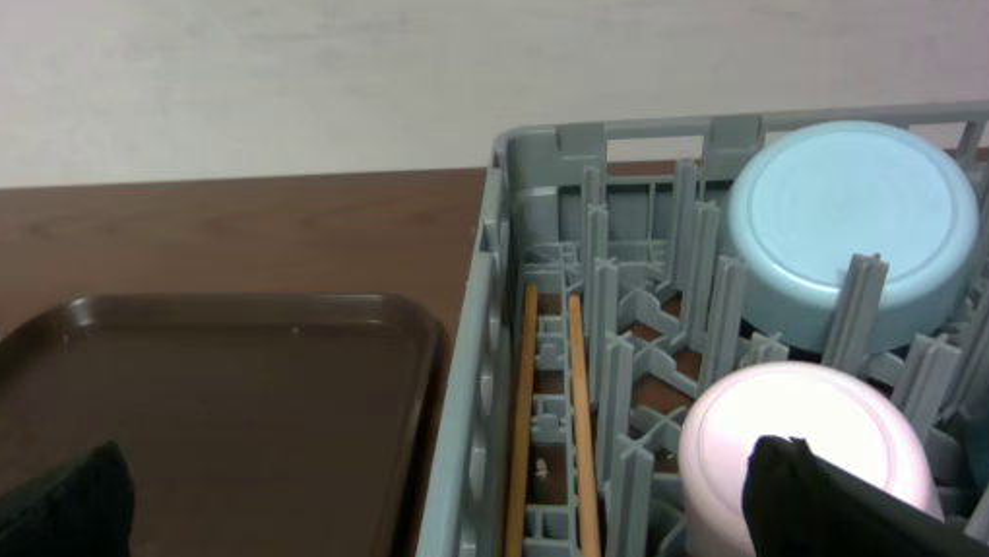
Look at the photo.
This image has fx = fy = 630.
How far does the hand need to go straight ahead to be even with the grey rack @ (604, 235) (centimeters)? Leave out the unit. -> 28.1
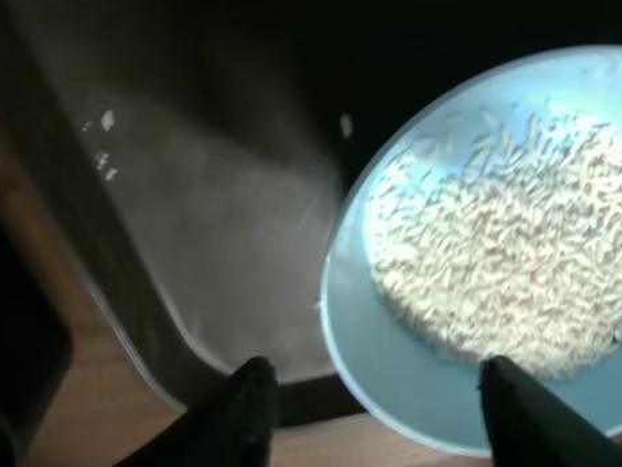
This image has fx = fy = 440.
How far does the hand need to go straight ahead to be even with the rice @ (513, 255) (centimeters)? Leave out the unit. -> 6.2
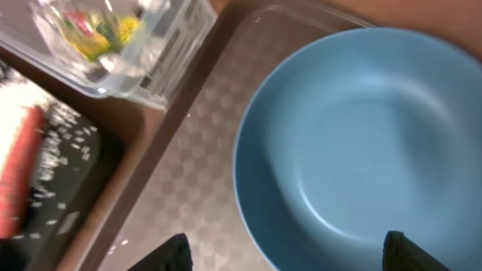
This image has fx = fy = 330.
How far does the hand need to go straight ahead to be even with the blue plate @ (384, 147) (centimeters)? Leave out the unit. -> 17.6
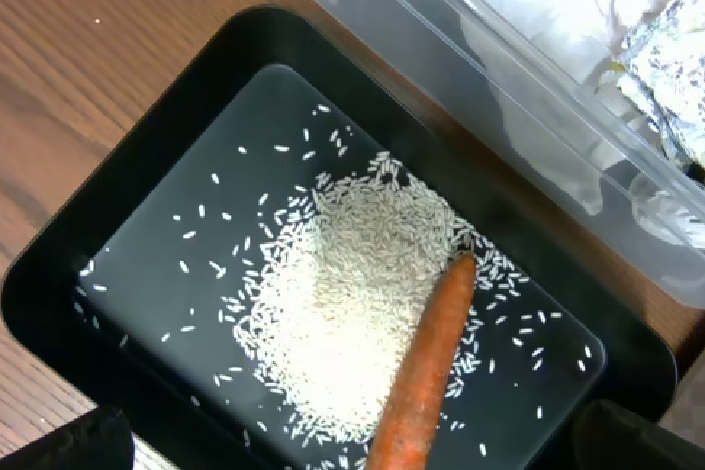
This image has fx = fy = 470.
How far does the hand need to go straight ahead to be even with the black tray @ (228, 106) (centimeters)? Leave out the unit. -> 18.0
